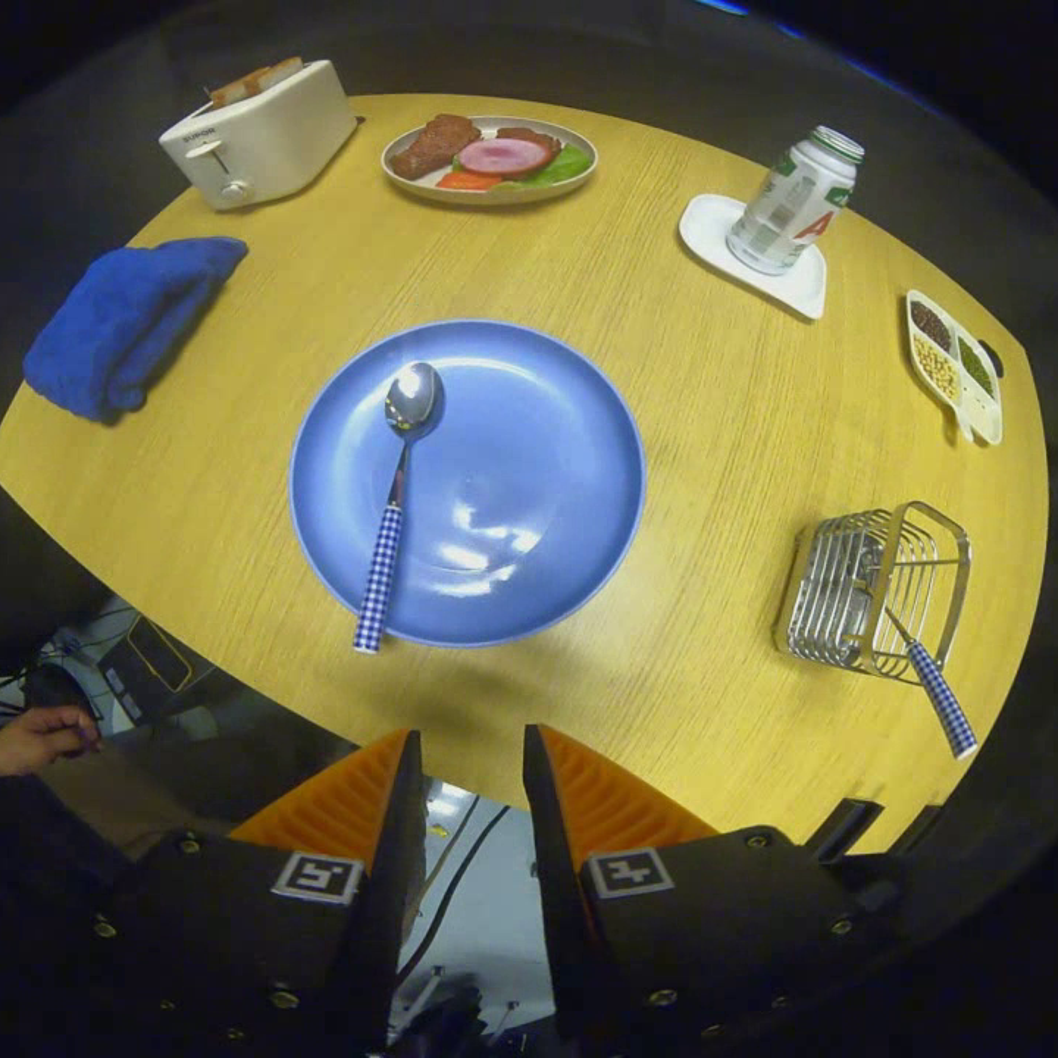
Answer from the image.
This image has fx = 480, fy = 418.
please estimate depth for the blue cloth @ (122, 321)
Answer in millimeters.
about 251 mm
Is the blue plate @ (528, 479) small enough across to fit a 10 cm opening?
no
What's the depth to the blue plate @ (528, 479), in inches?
about 11.1 in
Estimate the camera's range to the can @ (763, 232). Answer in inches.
about 9.7 in
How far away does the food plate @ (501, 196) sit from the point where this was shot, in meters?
about 0.292 m
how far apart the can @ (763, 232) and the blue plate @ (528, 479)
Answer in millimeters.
about 310 mm
